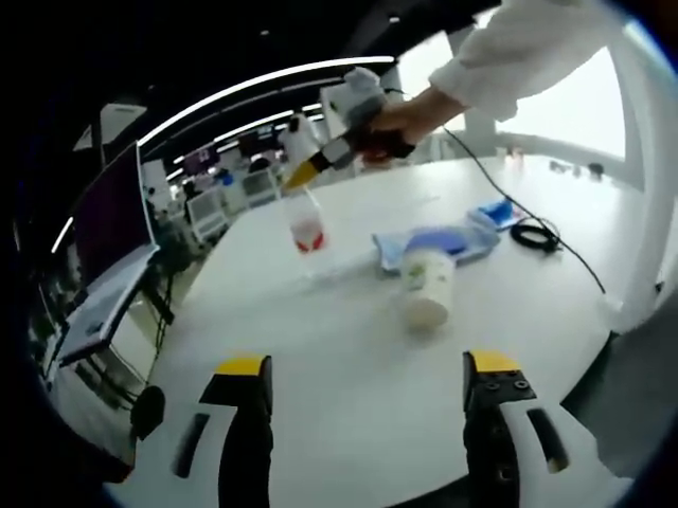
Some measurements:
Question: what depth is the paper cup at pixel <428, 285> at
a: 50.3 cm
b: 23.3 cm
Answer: b: 23.3 cm

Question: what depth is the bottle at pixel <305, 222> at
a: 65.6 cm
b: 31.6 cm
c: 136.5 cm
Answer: b: 31.6 cm

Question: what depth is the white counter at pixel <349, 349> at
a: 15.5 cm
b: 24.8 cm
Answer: b: 24.8 cm

